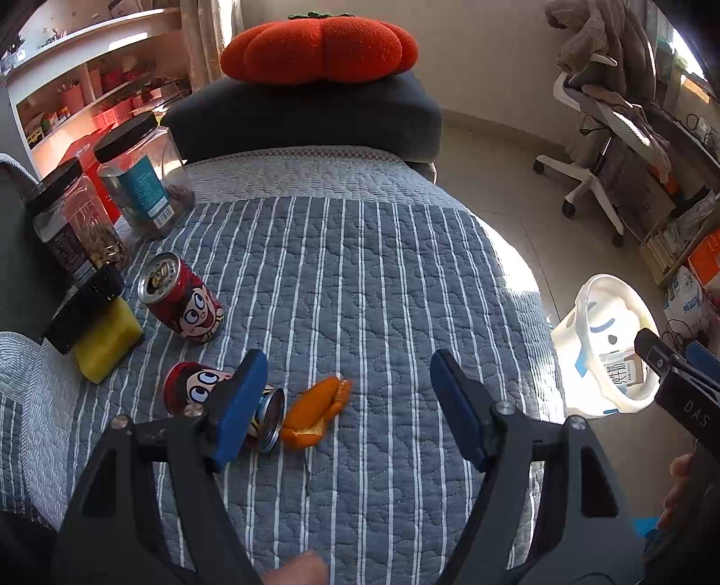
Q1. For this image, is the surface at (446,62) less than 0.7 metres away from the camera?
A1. No.

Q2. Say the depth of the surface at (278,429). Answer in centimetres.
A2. 18.1

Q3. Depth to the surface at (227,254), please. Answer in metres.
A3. 0.294

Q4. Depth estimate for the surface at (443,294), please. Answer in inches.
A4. 10.6

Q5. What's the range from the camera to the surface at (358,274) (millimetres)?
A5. 282

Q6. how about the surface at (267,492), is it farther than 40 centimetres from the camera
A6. No.

